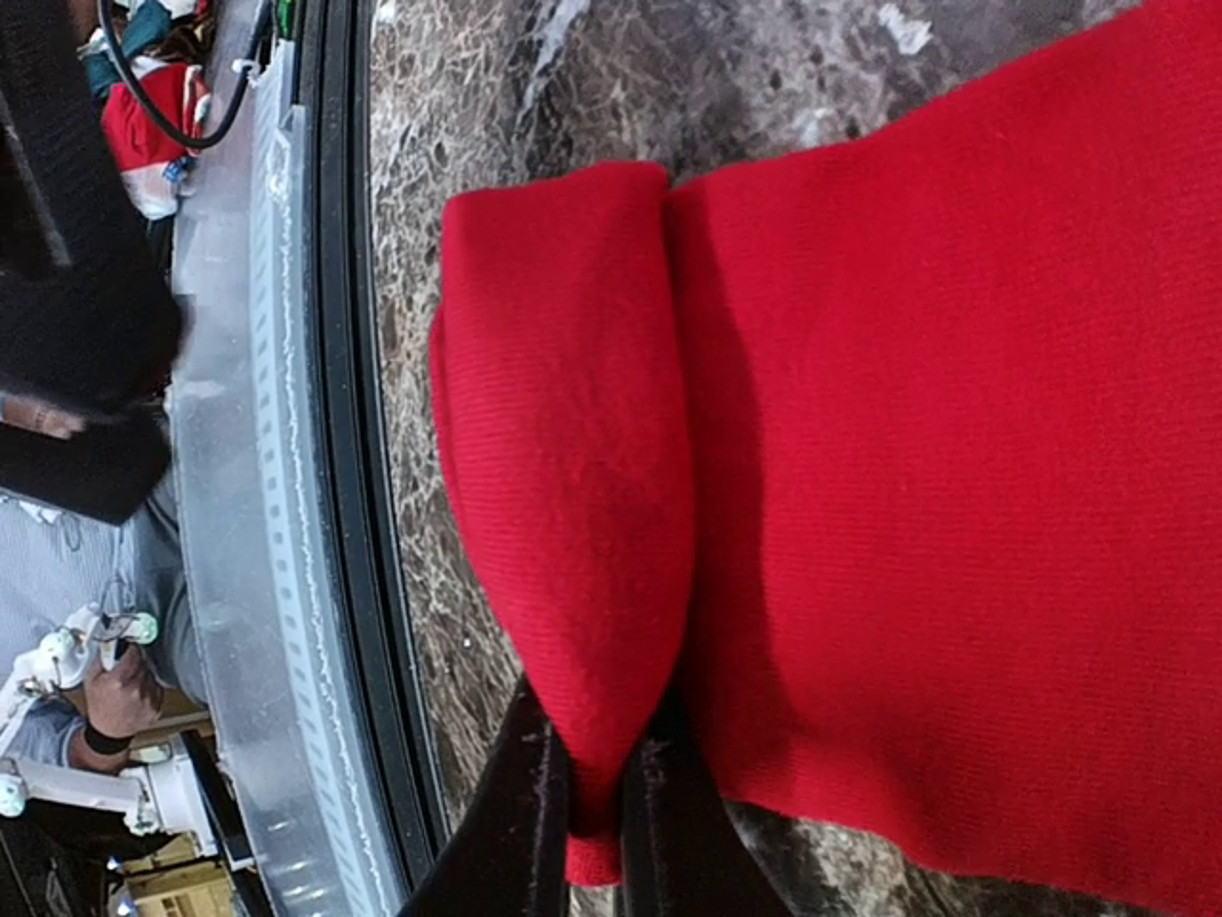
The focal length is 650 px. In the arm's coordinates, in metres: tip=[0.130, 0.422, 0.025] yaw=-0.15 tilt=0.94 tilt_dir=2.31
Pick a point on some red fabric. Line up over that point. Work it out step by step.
Red fabric: at (936, 335)
Where the gripper would land: (651, 673)
Offset right in the image ≈ 0.037 m
Offset up in the image ≈ 0.044 m
Image right, in the arm's axes = (cos(yaw), sin(yaw)) = (cos(-0.15), sin(-0.15)) = (0.989, -0.149)
Image up, in the arm's axes = (-sin(yaw), cos(yaw)) = (0.149, 0.989)
Move = offset right × image right + offset up × image up = 0.037 × (0.989, -0.149) + 0.044 × (0.149, 0.989) = (0.043, 0.038) m
New position = tip + move = (0.130, 0.422) + (0.043, 0.038) = (0.173, 0.460) m
Length of the move = √(0.043² + 0.038²) = 0.057 m
Lined up already (within 0.02 m)? 0.057 ≥ 0.02, so no
